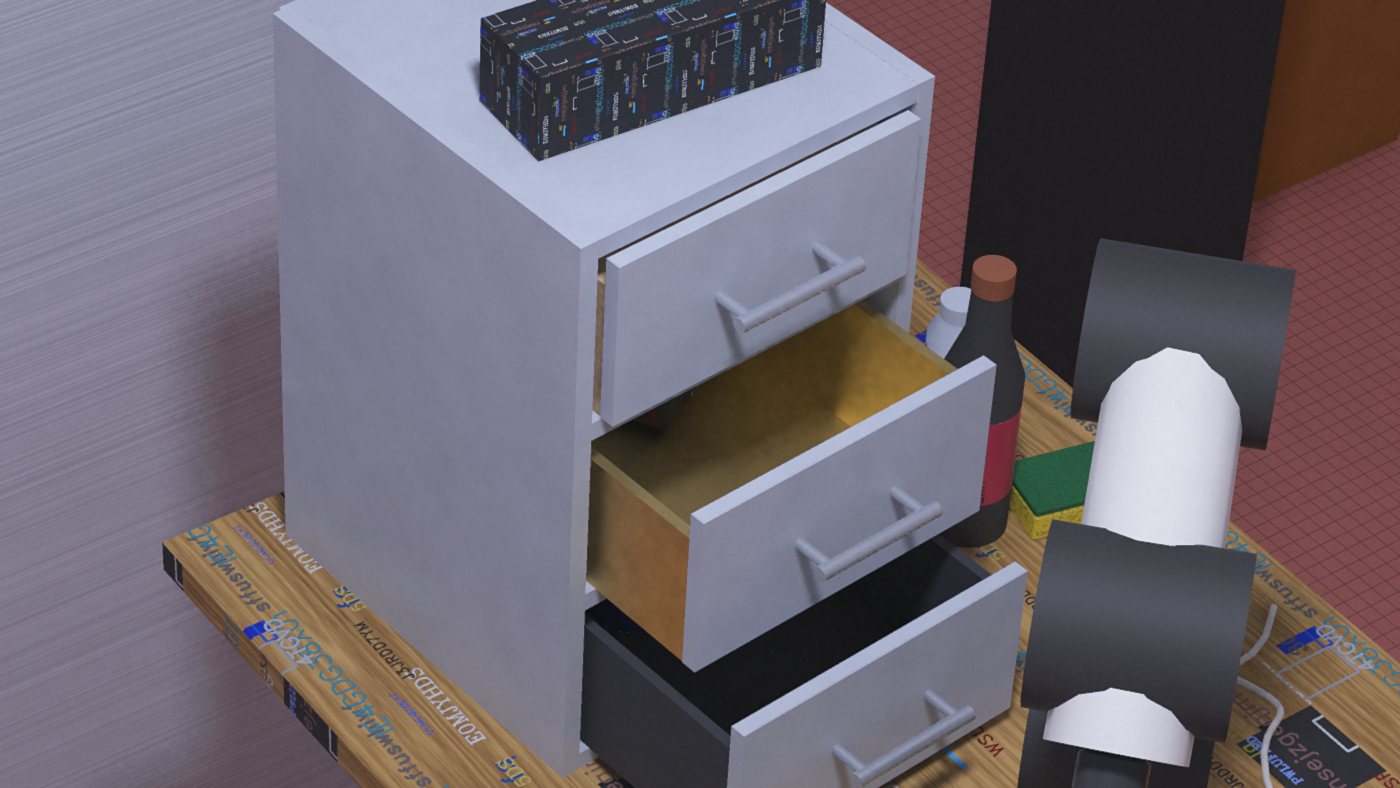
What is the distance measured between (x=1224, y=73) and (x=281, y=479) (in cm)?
119.3

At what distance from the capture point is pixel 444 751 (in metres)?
2.77

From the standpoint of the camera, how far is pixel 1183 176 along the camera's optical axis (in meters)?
4.20

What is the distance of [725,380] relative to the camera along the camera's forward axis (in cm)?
283.3

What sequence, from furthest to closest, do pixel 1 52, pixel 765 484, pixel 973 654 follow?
pixel 1 52, pixel 973 654, pixel 765 484

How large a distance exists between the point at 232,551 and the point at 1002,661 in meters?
0.56

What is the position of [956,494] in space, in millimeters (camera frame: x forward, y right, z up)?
(2713, 168, -66)

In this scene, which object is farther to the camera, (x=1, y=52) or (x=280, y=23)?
(x=1, y=52)

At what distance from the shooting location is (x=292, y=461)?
2879 millimetres

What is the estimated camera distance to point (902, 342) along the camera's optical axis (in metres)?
2.72

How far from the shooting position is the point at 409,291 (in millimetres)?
2654

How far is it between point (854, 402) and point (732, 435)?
3.36 inches

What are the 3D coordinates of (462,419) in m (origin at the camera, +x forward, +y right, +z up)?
(2.668, -0.153, -0.016)

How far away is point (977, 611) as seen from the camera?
106.74 inches

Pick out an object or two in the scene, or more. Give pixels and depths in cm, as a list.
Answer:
- box [633,62]: 253.2 cm

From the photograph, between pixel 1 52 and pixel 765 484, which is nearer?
pixel 765 484

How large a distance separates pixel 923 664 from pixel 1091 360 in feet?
1.20

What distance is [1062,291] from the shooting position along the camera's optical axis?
4.23 m
